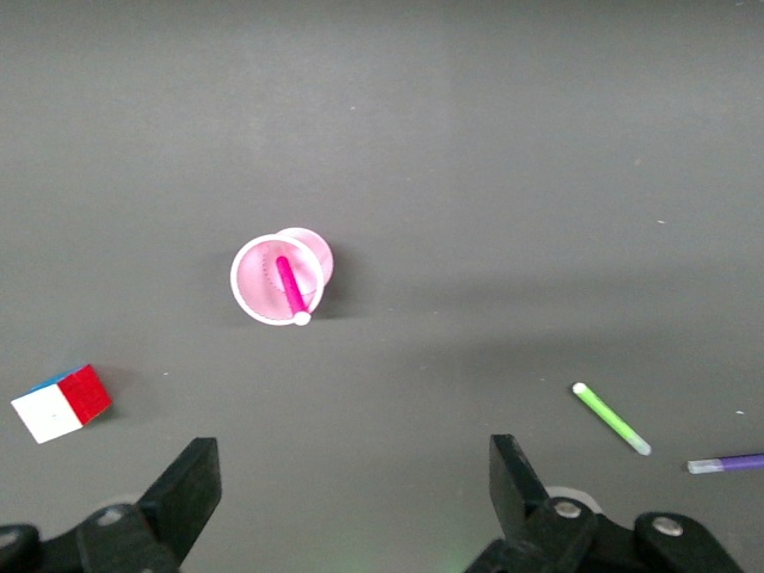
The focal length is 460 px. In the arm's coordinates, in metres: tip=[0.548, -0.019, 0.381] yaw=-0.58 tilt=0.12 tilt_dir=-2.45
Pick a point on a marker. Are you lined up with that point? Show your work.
Marker: at (288, 289)
Where the gripper would land: (388, 276)
Gap right in the picture ≈ -0.099 m
Gap up in the picture ≈ 0.003 m
Picture right, in the arm's axes = (cos(yaw), sin(yaw)) = (cos(-0.58), sin(-0.58)) = (0.836, -0.548)
Picture up, in the arm's axes = (-sin(yaw), cos(yaw)) = (0.548, 0.836)
Move = gap right * picture right + gap up * picture up = -0.099 * (0.836, -0.548) + 0.003 * (0.548, 0.836) = (-0.081, 0.057) m
New position = tip + move = (0.548, -0.019) + (-0.081, 0.057) = (0.467, 0.038) m
Distance to move = sqrt((-0.081)^2 + 0.057^2) = 0.099 m
Lined up (within 0.02 m)? 0.099 >= 0.02, so no
